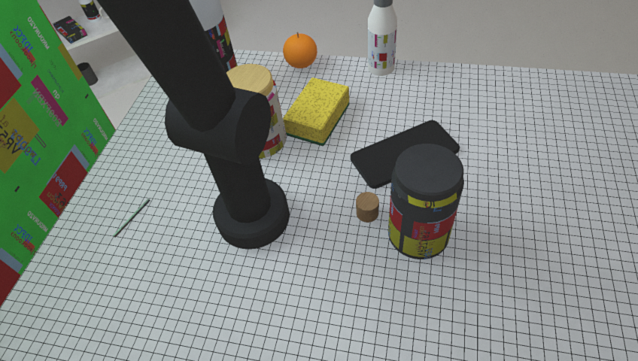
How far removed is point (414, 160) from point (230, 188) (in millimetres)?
211

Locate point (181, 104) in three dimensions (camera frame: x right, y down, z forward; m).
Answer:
(-0.124, -0.068, 0.416)

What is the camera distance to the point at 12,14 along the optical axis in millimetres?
855

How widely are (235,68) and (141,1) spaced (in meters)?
0.330

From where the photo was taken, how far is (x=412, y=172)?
1.601 ft

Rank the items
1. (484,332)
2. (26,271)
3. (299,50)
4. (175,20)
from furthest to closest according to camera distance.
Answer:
(299,50) > (26,271) > (484,332) > (175,20)

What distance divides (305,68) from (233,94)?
15.95 inches

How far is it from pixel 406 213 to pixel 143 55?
307 mm

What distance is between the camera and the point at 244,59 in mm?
862

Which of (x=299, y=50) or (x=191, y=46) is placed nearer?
(x=191, y=46)

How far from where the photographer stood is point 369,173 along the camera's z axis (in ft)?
2.161

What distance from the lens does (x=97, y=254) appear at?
0.621 metres

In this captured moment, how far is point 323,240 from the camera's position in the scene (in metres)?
0.606

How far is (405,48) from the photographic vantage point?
235.2 centimetres

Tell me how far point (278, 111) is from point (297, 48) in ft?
0.595

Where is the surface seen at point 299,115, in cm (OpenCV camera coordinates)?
(-3.0, -9.9, 70.0)

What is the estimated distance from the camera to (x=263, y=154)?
2.265 ft

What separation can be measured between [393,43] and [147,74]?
1.931 metres

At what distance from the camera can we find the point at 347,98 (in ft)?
2.429

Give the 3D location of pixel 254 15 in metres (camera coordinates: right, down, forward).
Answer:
(-0.372, -0.954, 2.656)

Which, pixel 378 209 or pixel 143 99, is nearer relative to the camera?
pixel 378 209

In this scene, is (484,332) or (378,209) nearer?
(484,332)

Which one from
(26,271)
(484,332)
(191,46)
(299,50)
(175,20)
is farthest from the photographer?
(299,50)
